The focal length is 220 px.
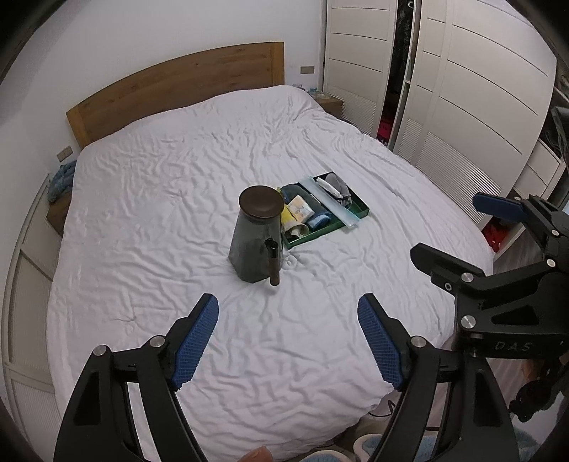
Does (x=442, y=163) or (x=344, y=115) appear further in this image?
(x=344, y=115)

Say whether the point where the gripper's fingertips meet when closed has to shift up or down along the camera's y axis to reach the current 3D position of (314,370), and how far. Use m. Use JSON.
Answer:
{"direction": "down", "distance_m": 0.235}

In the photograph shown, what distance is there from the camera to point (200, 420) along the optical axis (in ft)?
1.042

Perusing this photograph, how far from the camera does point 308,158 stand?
839 mm

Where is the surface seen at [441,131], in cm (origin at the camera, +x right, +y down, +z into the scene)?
(102.0, -71.8, 102.4)

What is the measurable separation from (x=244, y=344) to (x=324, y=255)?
0.974ft

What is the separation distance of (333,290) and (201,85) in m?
1.625

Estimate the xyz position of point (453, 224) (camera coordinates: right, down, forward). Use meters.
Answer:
(0.617, -0.062, 0.625)

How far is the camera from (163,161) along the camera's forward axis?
872 mm

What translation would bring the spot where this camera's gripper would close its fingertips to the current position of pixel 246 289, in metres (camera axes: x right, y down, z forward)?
(-0.093, 0.080, 0.377)

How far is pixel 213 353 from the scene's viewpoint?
41.2 cm

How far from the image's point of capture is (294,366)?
1.320ft

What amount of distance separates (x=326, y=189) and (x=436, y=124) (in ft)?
3.654

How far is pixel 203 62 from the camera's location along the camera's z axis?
1.083 metres

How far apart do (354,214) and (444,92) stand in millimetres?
1189

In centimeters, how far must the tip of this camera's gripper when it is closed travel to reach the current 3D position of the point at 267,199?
29.8

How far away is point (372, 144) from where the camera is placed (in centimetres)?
91.8

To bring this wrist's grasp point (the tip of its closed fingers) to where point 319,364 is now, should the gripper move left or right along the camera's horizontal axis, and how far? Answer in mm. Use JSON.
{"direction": "right", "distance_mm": 73}

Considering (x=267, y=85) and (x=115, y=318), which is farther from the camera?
(x=267, y=85)

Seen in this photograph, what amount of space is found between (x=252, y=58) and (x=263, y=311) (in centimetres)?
173.2

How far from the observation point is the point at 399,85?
110.3 cm

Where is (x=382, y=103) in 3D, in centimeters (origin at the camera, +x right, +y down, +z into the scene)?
(73.5, -103.9, 129.2)

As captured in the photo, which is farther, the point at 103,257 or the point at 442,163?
the point at 442,163

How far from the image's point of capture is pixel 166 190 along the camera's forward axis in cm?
73.4

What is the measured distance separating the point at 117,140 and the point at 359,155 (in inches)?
53.93

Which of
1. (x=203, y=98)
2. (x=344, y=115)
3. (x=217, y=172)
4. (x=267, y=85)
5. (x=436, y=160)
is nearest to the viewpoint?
(x=217, y=172)

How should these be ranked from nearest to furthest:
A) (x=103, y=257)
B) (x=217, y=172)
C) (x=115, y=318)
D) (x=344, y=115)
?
(x=115, y=318), (x=103, y=257), (x=217, y=172), (x=344, y=115)
